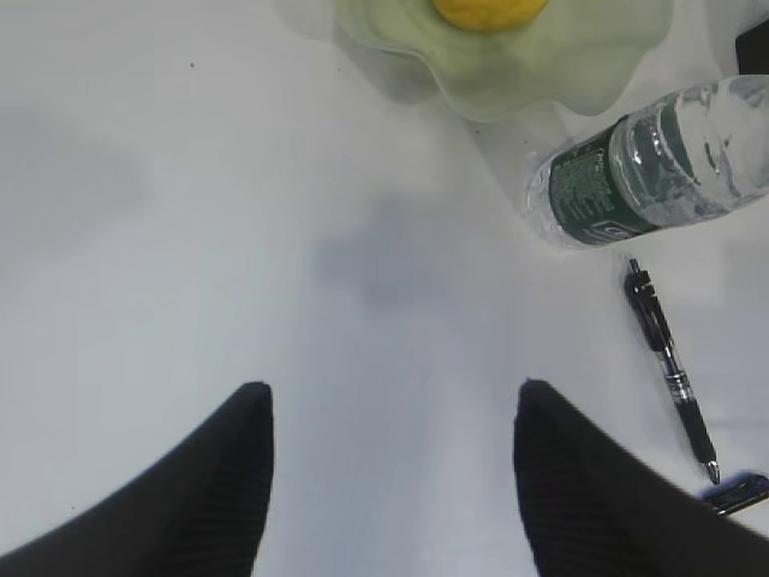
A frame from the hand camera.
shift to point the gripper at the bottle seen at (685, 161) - 124mm right and 25mm up
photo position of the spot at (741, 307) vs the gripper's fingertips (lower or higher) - Higher
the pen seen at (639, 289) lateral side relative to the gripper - Right
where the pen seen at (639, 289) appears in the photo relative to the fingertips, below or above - Above
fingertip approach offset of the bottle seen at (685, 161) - 152mm
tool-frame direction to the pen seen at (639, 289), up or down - Down
